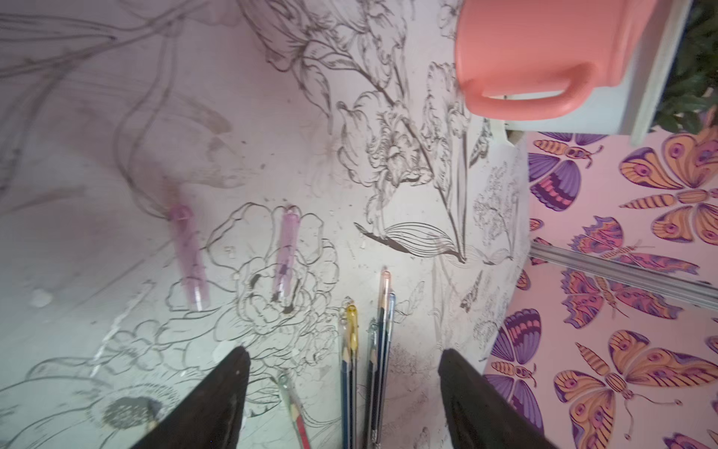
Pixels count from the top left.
whats closer to the camera point (227, 295) or point (140, 176)
[A] point (227, 295)
[B] point (140, 176)
=> [B]
What's the distance to point (287, 263) from the camera position?
[A] 8 centimeters
[B] 16 centimeters
[C] 32 centimeters
=> [B]
Please report the distance between the lens and point (62, 23).
[A] 6 centimeters
[B] 12 centimeters
[C] 4 centimeters
[D] 8 centimeters
=> [D]
I want to know how far point (511, 288) is from the camera.
[A] 124 centimeters
[B] 69 centimeters
=> [B]
Tell me which of point (222, 256) and point (322, 278) sits nearer to the lens.
[A] point (322, 278)
[B] point (222, 256)
=> [B]
Tell me the distance between point (62, 23) and point (287, 263).
[A] 7 centimeters
[B] 13 centimeters
=> [B]
